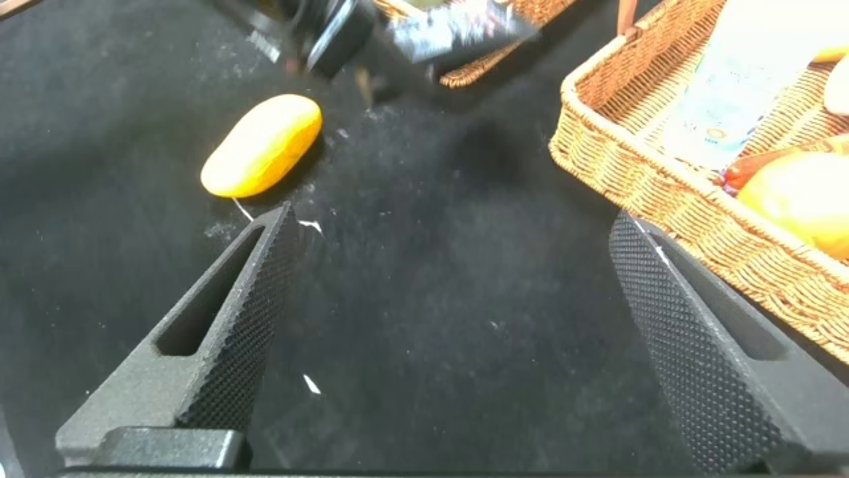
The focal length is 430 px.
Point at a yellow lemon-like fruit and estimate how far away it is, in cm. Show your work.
Location: (269, 140)
Edges: (218, 195), (307, 99)
Span in pixels = √((307 - 218)² + (195 - 99)²) = 131 px
Real span ≈ 11.7 cm
Depth = focal length · real span / span in pixels = 430 · 11.7 / 131 = 38.4 cm
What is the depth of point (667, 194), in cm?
30.1
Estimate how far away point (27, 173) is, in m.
0.443
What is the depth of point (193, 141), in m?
0.436
